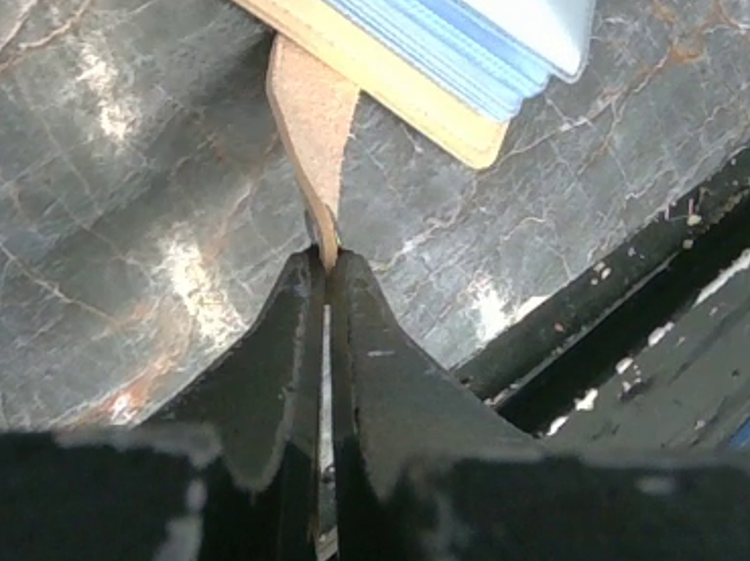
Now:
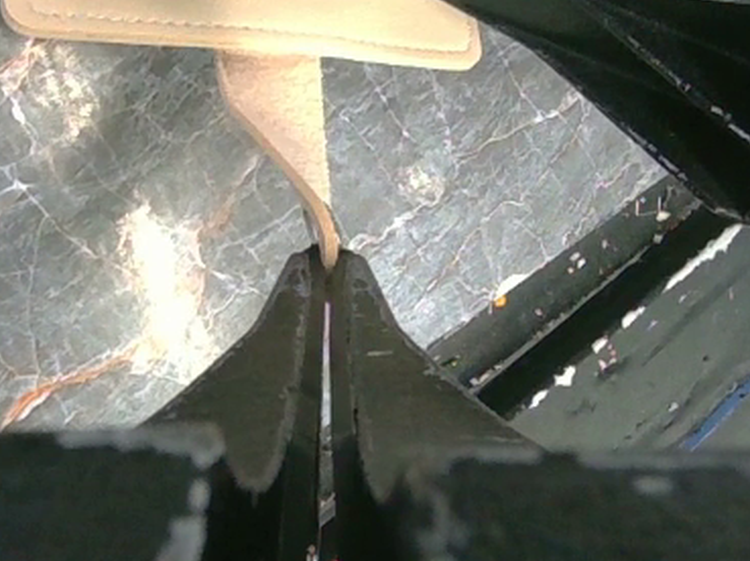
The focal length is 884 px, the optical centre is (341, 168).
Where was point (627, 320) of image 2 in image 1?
[654, 337]
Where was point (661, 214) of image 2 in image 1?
[692, 218]
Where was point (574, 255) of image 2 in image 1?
[599, 266]
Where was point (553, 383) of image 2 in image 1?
[573, 407]
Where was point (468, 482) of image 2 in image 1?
on the gripper
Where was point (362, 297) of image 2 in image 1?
on the gripper
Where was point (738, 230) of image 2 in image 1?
out of view
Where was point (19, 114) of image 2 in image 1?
out of view
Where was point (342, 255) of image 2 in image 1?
on the gripper
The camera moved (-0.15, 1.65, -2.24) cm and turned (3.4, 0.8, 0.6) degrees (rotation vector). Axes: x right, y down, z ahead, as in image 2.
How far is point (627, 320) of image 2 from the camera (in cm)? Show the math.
In image 1: (654, 337)
Lens distortion: small
With the camera's turn undone = (654, 337) rotated by (-3.4, -0.8, -0.6) degrees = (646, 388)
Shift in y = 388 - 320 = 68 px
Pixels from centre = 388 - 168 = 220 px
Depth = (focal length * move down - pixels from centre * move ahead) / shift = (884 * 1.65 - 220 * (-2.24)) / 68 = (1458.6 - (-492.8)) / 68 = 1951.4 / 68 = 28.7 cm
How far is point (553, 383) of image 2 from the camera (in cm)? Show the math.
In image 1: (573, 407)
Lens distortion: small
With the camera's turn undone = (573, 407) rotated by (-3.4, -0.8, -0.6) degrees = (567, 461)
Shift in y = 461 - 383 = 78 px
Pixels from centre = 461 - 168 = 293 px
Depth = (focal length * move down - pixels from centre * move ahead) / shift = (884 * 1.65 - 293 * (-2.24)) / 78 = (1458.6 - (-656.32)) / 78 = 2114.92 / 78 = 27.1 cm
